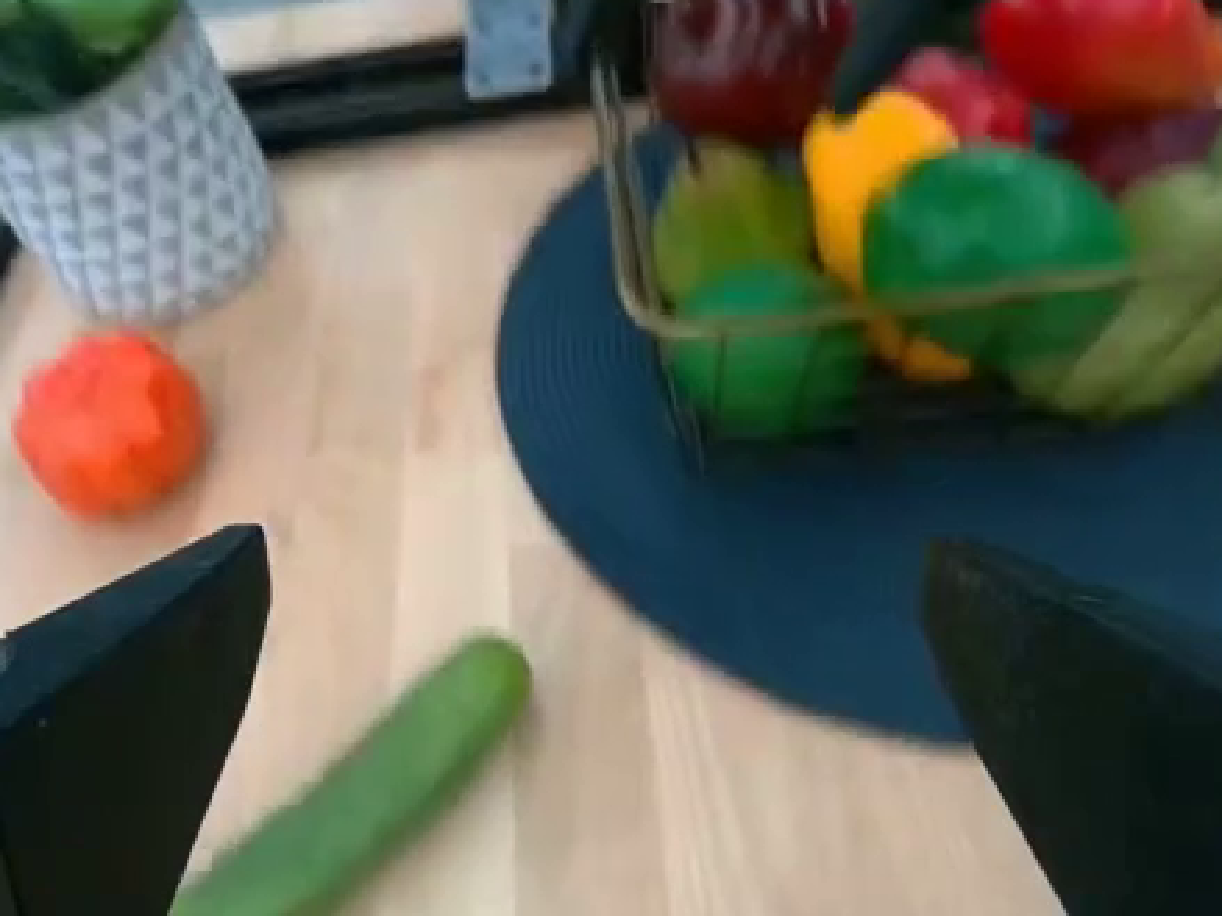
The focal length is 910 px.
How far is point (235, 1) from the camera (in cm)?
251.1
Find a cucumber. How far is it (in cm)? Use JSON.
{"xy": [293, 870], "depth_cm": 27.1}
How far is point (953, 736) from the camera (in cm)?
29.0
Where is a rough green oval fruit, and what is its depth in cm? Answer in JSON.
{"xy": [769, 385], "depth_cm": 30.3}
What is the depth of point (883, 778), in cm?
28.9
